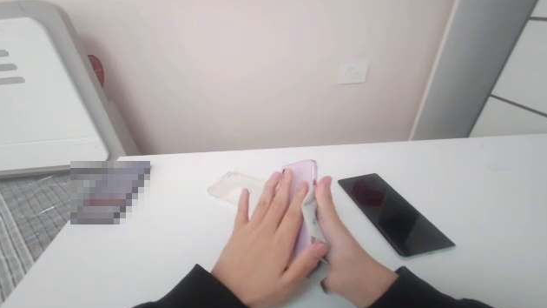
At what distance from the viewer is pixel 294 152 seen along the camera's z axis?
1.916ft

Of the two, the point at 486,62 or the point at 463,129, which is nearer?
the point at 486,62

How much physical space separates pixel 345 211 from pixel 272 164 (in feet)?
0.54

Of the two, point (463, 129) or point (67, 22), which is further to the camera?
point (463, 129)

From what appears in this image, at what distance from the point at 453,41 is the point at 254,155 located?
0.71 metres

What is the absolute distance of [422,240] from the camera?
1.285 feet

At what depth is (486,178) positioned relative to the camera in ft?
1.61

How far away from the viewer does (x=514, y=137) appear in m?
0.61

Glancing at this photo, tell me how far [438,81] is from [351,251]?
2.716ft

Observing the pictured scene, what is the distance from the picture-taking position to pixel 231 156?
0.56 meters

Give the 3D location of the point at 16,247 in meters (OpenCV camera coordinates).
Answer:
(-0.555, 0.264, 0.583)

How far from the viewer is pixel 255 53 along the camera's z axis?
0.77m

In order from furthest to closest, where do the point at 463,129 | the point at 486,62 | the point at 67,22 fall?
the point at 463,129, the point at 486,62, the point at 67,22

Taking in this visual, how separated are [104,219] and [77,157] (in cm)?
43.6

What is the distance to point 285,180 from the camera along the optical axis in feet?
1.11

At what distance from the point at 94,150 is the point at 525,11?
1.14 metres

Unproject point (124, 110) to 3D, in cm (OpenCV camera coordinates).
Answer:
(-50.1, -19.3, 85.7)

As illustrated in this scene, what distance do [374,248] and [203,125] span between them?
74.5cm

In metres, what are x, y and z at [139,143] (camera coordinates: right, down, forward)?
(-0.502, -0.056, 0.983)

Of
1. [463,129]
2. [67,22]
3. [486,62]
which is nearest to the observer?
[67,22]

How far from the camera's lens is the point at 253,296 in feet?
0.91

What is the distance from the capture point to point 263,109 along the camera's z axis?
92.1 centimetres
